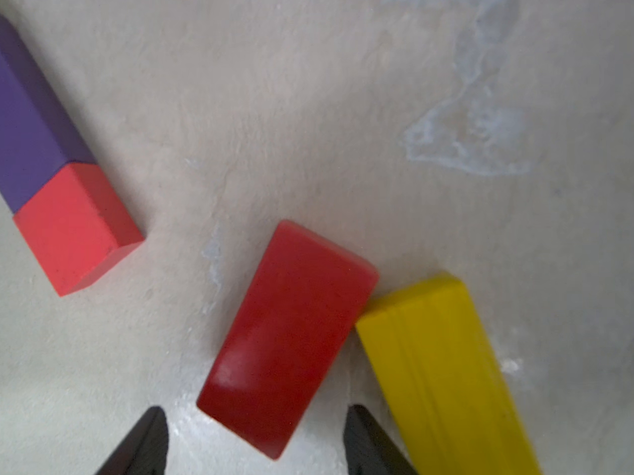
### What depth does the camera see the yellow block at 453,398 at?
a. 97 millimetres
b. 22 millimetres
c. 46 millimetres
a

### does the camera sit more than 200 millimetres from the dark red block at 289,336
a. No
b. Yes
a

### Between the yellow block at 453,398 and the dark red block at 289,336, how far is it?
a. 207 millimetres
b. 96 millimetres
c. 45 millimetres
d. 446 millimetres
c

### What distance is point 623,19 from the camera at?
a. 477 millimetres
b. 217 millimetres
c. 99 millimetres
c

